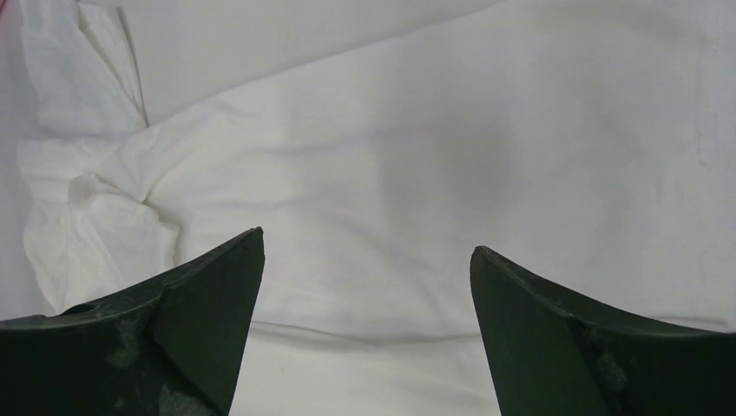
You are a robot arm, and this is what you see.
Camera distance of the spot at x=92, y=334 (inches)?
About 2.3 inches.
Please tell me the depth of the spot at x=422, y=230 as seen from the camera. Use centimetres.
About 26.0 centimetres.
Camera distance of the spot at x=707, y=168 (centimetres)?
About 19.6 centimetres.
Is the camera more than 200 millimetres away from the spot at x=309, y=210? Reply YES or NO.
YES.
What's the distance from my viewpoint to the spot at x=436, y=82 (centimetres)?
About 24.2 centimetres.
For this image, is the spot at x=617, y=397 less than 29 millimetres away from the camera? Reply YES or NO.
NO.
